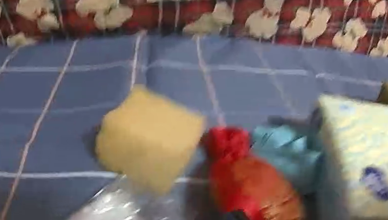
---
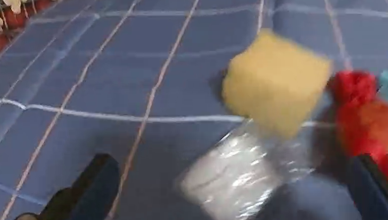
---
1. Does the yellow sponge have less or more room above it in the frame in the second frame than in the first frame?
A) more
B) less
B
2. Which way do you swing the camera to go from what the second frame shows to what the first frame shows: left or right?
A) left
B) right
B
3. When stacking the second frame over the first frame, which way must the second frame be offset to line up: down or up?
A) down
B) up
A
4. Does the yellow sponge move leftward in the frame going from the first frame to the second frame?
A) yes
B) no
B
